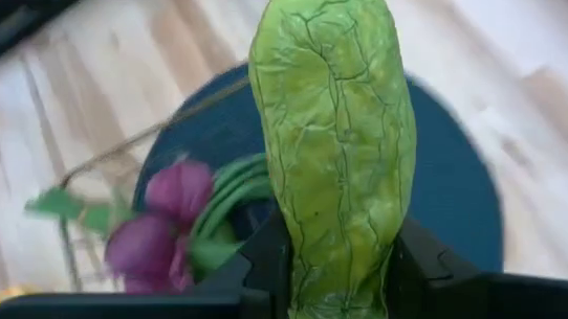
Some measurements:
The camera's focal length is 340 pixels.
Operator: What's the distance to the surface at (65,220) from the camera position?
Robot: 42.0 cm.
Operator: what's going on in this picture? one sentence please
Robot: a dark gripper is over a light wooden surface with a long, wrinkled green object between its jaws, a dark blue round thing behind it, and some purple and green items off to the left.
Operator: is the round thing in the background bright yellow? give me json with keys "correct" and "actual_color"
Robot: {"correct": false, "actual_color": "dark blue"}
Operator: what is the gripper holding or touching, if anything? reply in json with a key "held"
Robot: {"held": "a long, wrinkled green object with dark vein-like lines"}
